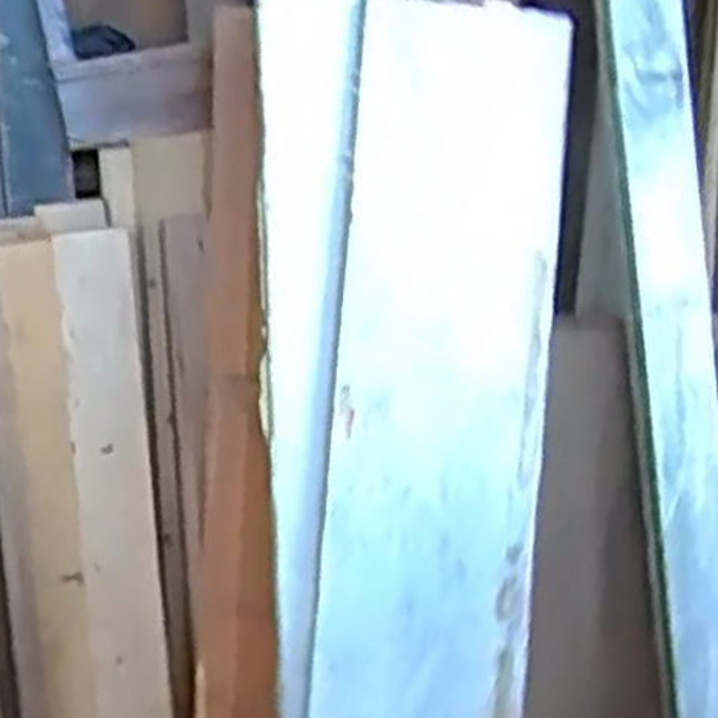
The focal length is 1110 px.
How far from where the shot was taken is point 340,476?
4.231 ft

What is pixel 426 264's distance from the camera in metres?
1.326

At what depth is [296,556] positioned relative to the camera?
52.94 inches

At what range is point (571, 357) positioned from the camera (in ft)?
5.107

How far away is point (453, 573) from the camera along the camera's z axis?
4.637ft

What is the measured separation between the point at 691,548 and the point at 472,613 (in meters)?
0.323

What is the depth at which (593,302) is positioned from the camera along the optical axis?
1.508 m

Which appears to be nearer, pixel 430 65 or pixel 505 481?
pixel 430 65

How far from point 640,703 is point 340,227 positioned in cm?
83.1

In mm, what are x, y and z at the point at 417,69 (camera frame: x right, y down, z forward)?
(66, -328, 1249)

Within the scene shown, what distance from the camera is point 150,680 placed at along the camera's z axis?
1538 millimetres

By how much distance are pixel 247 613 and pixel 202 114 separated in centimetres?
68.3

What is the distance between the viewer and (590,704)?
5.589ft

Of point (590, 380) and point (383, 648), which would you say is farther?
point (590, 380)

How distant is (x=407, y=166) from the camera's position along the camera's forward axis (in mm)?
1290

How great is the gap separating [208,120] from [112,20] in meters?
0.202

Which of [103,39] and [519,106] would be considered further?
[103,39]

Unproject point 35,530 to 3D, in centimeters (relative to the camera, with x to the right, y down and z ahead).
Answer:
(-41.6, 22.0, 143.2)

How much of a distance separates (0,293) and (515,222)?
24.64 inches

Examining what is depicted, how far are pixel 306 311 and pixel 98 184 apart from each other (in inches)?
16.45

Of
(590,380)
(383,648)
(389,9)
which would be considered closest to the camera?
(389,9)

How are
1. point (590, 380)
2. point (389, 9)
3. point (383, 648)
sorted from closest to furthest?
point (389, 9), point (383, 648), point (590, 380)

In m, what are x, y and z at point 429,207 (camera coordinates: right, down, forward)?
(0.082, -0.178, 1.306)
